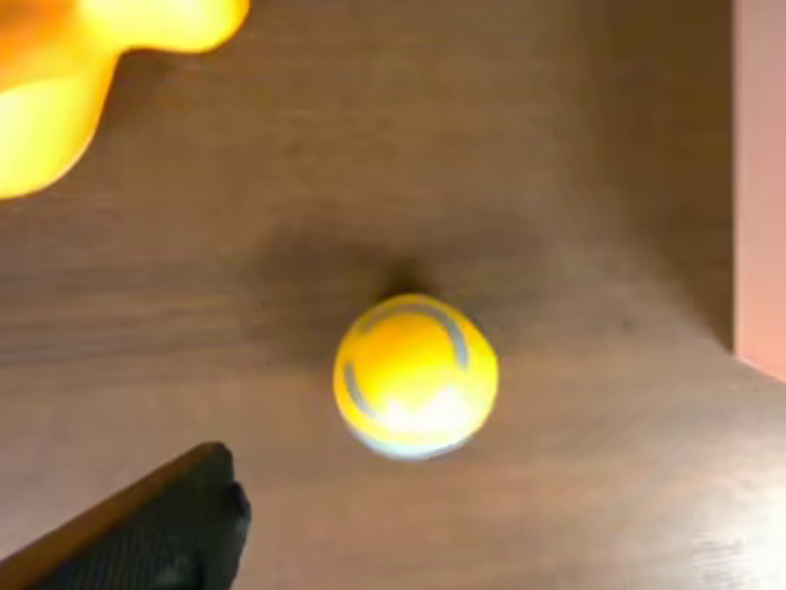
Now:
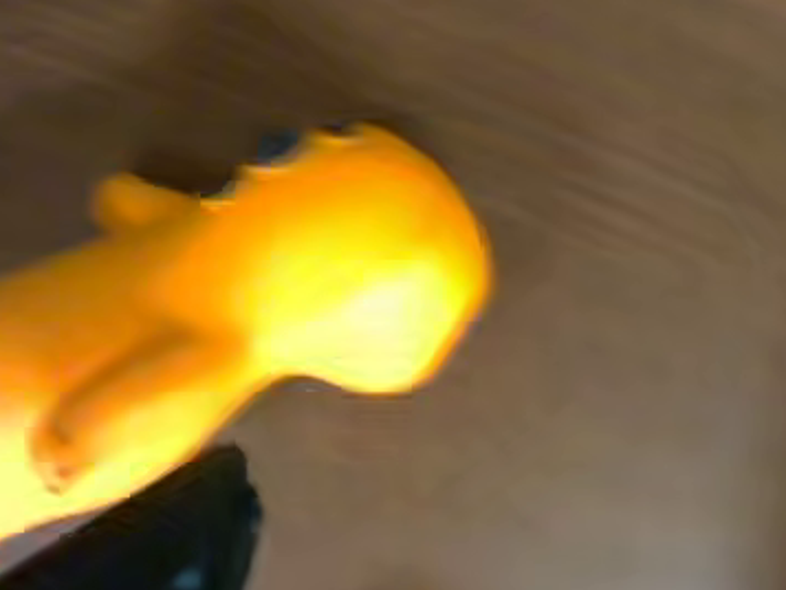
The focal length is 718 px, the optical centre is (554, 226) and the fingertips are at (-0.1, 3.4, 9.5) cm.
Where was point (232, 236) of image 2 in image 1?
out of view
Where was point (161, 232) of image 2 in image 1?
out of view
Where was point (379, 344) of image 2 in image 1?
[188, 0]
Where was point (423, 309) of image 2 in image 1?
out of view
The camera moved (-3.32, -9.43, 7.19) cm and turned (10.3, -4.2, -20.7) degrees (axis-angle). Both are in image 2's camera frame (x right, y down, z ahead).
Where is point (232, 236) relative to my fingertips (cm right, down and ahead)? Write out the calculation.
In image 1: out of view, so can't triangulate
Estimated depth ~ 15.7 cm
Right of the camera = (x - centre x) * depth / focal length = (232 - 554) * 15.7 / 718 = -7.0 cm
Down from the camera = (y - centre y) * depth / focal length = (236 - 226) * 15.7 / 718 = 0.2 cm
Offset = (right, down, depth) - fingertips = (-7.0, 0.2, 15.7) - (-0.1, 3.4, 9.5) = (-6.9, -3.2, 6.2) cm
Is that point where the fingertips would close? no
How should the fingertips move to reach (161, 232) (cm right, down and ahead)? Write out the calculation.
In image 1: out of view, so can't triangulate
Estimated depth ~ 16.1 cm
Right of the camera = (x - centre x) * depth / focal length = (161 - 554) * 16.1 / 718 = -8.8 cm
Down from the camera = (y - centre y) * depth / focal length = (232 - 226) * 16.1 / 718 = 0.1 cm
Offset = (right, down, depth) - fingertips = (-8.8, 0.1, 16.1) - (-0.1, 3.4, 9.5) = (-8.7, -3.3, 6.6) cm
Is that point where the fingertips would close? no
